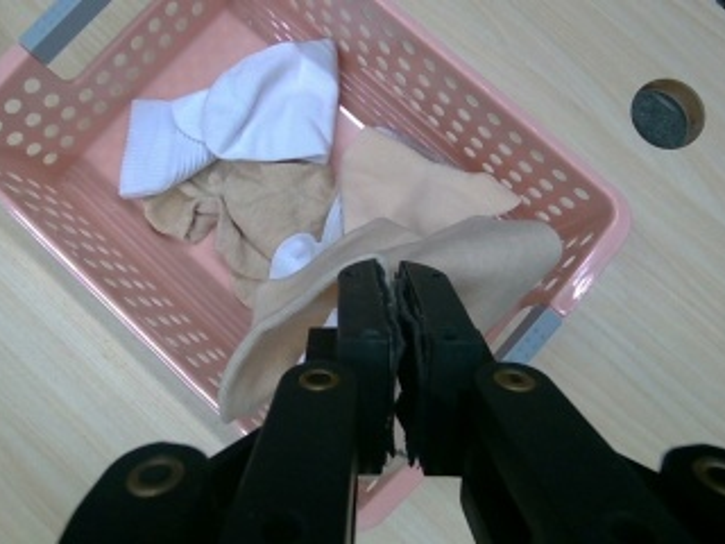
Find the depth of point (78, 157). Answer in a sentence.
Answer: In this image, the depth of point (78, 157) is roughly 32.1 centimetres.
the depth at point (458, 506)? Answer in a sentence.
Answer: From the viewpoint of this photo, point (458, 506) is 31.0 centimetres away.
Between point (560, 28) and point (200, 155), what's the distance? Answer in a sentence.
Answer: The straight-line distance between point (560, 28) and point (200, 155) is 26.1 centimetres.
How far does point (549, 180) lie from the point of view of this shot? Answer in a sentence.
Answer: The camera is separated from point (549, 180) by 27.1 centimetres.
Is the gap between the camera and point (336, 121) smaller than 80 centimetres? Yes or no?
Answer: yes
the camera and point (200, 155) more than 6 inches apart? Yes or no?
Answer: yes
